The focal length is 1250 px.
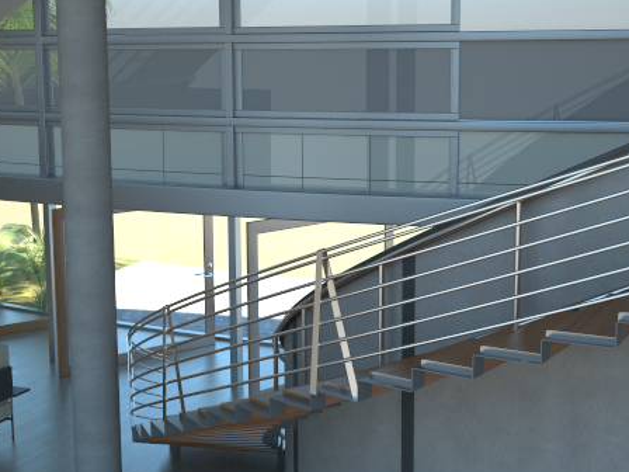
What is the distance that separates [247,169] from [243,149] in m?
0.22

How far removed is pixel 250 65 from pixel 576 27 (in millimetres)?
3401

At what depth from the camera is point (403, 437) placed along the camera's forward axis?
27.0 feet

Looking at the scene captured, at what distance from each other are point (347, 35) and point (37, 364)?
18.3ft

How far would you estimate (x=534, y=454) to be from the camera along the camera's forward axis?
749 cm

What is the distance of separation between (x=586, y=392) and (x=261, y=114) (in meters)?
6.73

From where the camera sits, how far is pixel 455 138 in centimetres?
1254

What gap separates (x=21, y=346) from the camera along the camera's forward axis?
15751 millimetres

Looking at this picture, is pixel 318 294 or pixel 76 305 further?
pixel 76 305

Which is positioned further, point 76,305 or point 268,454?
point 268,454

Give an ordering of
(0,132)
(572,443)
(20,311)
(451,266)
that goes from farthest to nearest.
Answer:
(20,311) → (0,132) → (572,443) → (451,266)

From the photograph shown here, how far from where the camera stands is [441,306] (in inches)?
308

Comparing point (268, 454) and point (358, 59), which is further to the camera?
point (358, 59)

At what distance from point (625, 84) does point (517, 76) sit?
1.02 m

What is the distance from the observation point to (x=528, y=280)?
7359mm

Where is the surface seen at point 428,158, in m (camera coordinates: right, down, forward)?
(1.15, -0.79, 12.68)

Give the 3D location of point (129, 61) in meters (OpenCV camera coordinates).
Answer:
(-2.07, -1.95, 13.86)

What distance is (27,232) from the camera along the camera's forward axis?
1634 cm

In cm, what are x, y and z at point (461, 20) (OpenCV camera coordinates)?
(144, -212, 1235)

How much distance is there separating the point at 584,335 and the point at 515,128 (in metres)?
6.57

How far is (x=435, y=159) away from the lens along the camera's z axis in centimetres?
1266

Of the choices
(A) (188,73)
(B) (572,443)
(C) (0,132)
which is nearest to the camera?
(B) (572,443)

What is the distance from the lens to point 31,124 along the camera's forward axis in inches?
576
